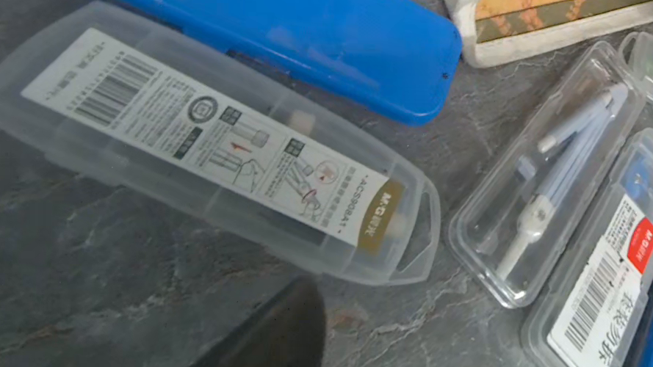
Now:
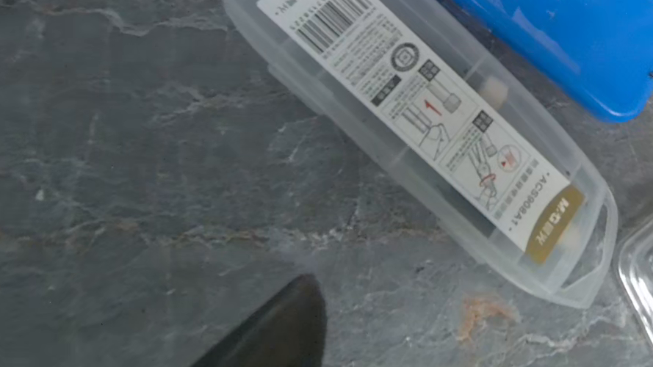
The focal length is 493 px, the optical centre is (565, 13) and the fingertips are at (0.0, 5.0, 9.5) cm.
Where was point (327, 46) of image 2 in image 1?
[113, 117]
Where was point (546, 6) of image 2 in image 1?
[339, 40]
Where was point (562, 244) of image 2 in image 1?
[390, 231]
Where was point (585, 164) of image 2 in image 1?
[400, 161]
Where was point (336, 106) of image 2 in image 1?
[134, 170]
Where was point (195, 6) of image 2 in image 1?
out of view
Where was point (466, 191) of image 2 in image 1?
[289, 210]
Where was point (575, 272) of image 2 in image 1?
[408, 252]
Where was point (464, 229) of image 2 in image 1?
[295, 246]
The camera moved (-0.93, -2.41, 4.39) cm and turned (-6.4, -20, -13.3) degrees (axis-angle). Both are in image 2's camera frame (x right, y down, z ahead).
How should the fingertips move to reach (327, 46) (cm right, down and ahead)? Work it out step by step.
Same point in image 1: (113, 117)
Lens distortion: small, but non-square pixels can throw off triangulation
Depth by eye ~ 14.3 cm
Right of the camera = (x - centre x) * depth / focal length = (327 - 565) * 14.3 / 493 = -6.9 cm
Down from the camera = (y - centre y) * depth / focal length = (46 - 13) * 14.3 / 493 = 1.0 cm
Offset = (right, down, depth) - fingertips = (-6.9, 1.0, 14.3) - (0.0, 5.0, 9.5) = (-6.9, -4.0, 4.8) cm
Is that point where the fingertips would close? no
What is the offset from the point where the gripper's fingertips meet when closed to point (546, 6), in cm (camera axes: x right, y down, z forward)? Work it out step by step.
Same point in image 1: (339, 40)
Lens distortion: small
Corrected for the turn = (339, 40) rotated by (6.4, 20, 13.3) degrees = (529, -45)
Shift in y = -45 - 6 = -51 px
Pixels from centre = -45 - 13 = -58 px
Depth = (focal length * move down - pixels from centre * move ahead) / shift = (493 * (-2.41) - (-58) * 4.39) / (-51) = (-1188.13 - (-254.62)) / (-51) = -933.51 / (-51) = 18.3 cm
Right of the camera = (x - centre x) * depth / focal length = (546 - 565) * 18.3 / 493 = -0.7 cm
Down from the camera = (y - centre y) * depth / focal length = (6 - 13) * 18.3 / 493 = -0.3 cm
Offset = (right, down, depth) - fingertips = (-0.7, -0.3, 18.3) - (0.0, 5.0, 9.5) = (-0.7, -5.3, 8.8) cm
Is that point where the fingertips would close? no
